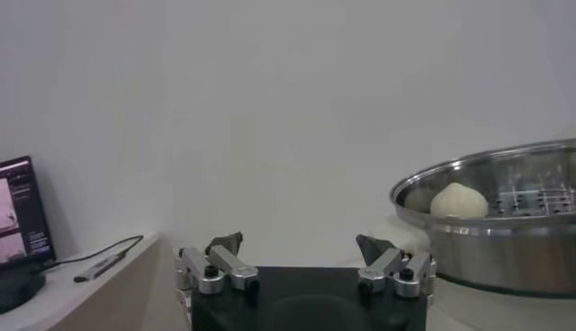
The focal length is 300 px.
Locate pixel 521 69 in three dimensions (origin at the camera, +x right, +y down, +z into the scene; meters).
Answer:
(0.521, -0.218, 0.657)

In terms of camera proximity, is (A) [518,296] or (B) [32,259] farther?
(B) [32,259]

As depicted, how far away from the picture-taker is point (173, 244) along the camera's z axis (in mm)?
721

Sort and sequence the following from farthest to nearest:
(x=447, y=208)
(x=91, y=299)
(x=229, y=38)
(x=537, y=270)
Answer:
(x=91, y=299)
(x=229, y=38)
(x=447, y=208)
(x=537, y=270)

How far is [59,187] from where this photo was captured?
71.1cm

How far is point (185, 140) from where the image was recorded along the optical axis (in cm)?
69.6

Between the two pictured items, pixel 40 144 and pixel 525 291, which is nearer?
pixel 525 291

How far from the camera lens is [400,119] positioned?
68.3 centimetres

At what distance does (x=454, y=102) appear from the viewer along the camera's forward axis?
0.674 metres

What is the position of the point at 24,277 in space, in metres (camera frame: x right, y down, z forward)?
(-0.448, 0.187, 0.496)

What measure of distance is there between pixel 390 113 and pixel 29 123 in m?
0.853

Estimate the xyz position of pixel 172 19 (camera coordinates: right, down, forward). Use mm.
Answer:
(-266, -335, 669)

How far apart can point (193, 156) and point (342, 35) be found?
44.1cm

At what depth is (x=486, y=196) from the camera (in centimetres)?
46.6

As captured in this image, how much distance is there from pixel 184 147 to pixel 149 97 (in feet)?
0.460

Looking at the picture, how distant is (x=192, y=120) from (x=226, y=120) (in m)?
0.081

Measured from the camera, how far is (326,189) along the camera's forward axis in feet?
2.307

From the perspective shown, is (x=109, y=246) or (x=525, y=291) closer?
(x=525, y=291)

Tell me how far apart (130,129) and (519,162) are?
0.776 m

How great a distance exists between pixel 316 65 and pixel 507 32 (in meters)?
0.428

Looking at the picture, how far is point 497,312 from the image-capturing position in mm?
283

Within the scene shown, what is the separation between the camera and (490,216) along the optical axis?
43.6cm

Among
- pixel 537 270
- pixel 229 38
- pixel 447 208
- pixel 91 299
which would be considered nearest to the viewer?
pixel 537 270
